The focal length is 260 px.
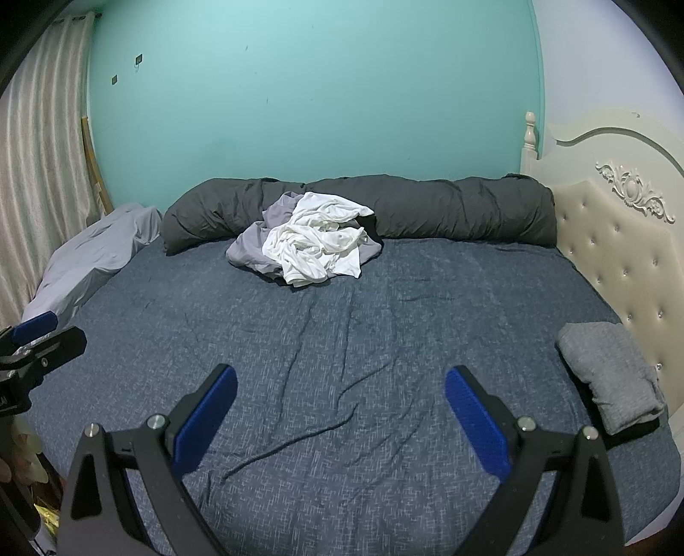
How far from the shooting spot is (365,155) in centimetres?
112.3

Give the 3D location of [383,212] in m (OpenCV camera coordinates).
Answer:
(0.156, -0.299, 0.942)

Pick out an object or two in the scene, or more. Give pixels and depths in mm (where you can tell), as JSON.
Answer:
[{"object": "white garment", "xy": [316, 246], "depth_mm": 812}, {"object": "folded grey garment", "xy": [607, 368]}, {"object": "bed", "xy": [385, 342], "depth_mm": 572}, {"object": "headboard", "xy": [616, 248]}]

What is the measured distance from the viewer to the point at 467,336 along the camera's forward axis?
56.0 centimetres

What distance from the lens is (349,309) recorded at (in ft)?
2.205

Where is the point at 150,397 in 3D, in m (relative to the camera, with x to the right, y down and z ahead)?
(-0.436, 0.238, 0.445)

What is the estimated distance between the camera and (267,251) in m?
0.785

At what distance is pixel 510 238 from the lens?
85.7cm

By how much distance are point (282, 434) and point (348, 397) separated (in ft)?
0.469

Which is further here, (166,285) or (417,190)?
(417,190)

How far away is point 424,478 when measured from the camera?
12.85 inches

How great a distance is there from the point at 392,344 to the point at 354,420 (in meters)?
0.199

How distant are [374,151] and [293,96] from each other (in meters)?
0.482

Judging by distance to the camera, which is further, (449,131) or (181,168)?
(181,168)

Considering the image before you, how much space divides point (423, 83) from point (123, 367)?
60.75 inches

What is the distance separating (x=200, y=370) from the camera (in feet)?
1.695

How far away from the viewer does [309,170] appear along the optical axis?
46.79 inches

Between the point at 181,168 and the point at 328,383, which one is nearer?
the point at 328,383
